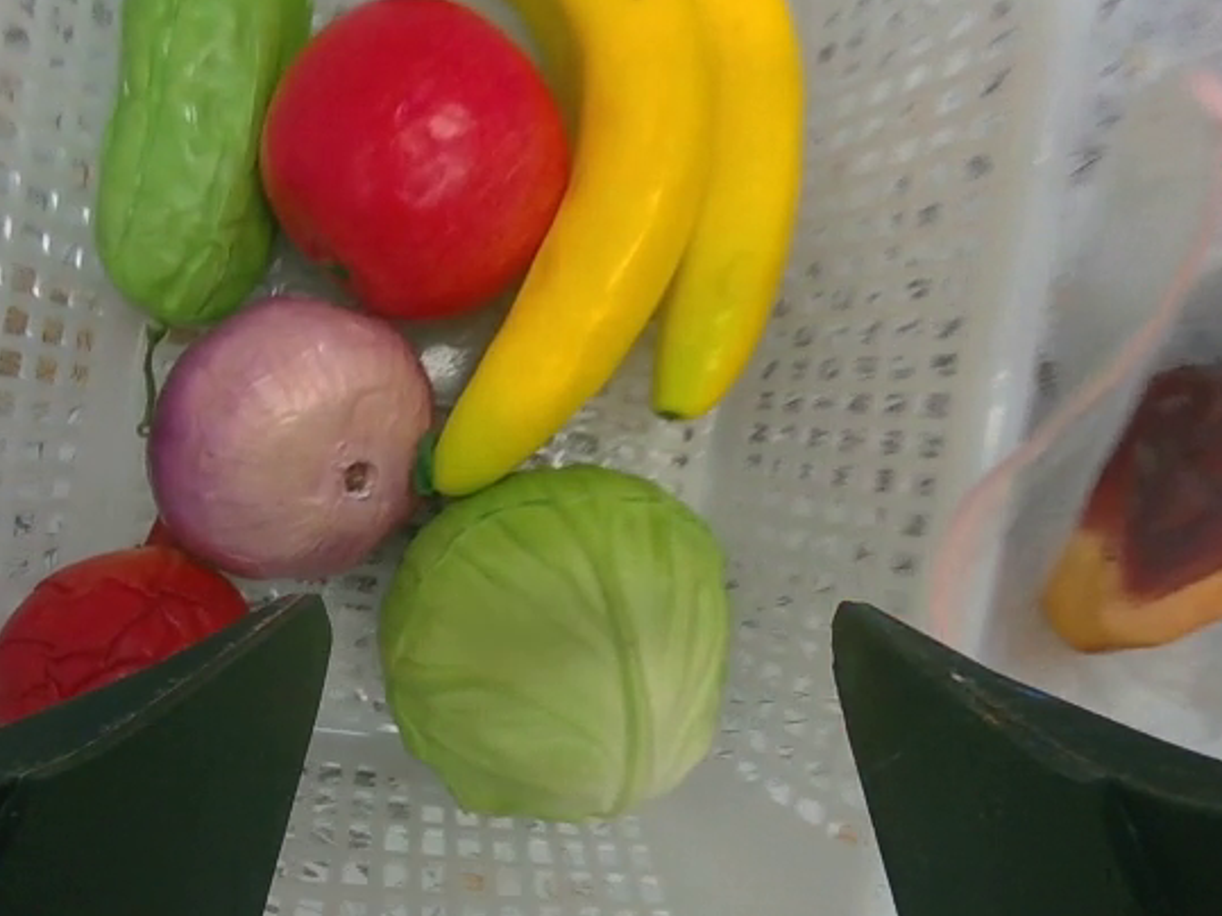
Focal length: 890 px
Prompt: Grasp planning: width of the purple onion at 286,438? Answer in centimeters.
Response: Something like 6.3 cm.

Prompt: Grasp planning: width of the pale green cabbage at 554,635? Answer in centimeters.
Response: Something like 8.9 cm.

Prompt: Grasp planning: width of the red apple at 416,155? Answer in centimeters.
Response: Something like 7.2 cm.

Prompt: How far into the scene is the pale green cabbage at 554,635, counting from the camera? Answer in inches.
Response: Estimated at 8.4 in.

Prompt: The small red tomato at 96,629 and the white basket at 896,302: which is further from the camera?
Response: The farther one is the white basket.

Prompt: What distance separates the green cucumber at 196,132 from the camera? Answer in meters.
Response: Depth: 0.221 m.

